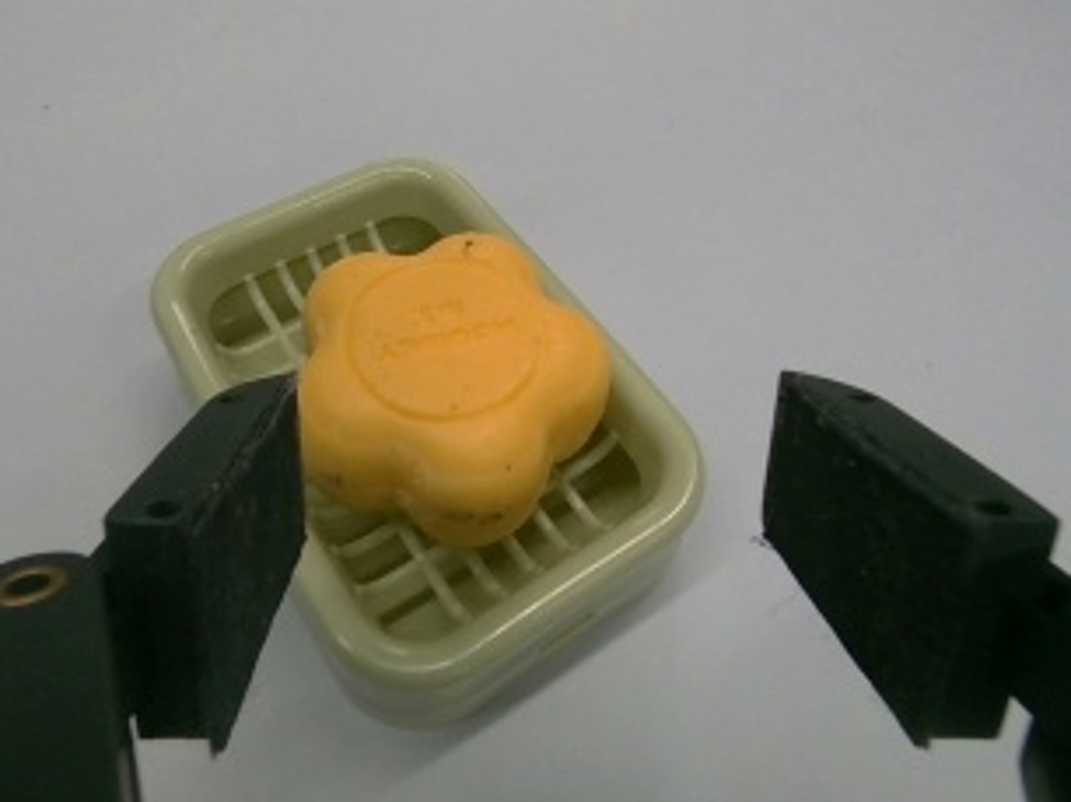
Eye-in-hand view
**Question:** What gripper opening do I need for the orange flower-shaped soap at pixel (456, 383)?
**Answer:** Roughly 6.2cm.

**Question:** Can you tell how far the orange flower-shaped soap at pixel (456, 383) is from the camera?
**Answer:** Roughly 13.9cm.

**Question:** depth from camera for the pale green slatted soap dish at pixel (554, 607)
**Answer:** Roughly 14.0cm.

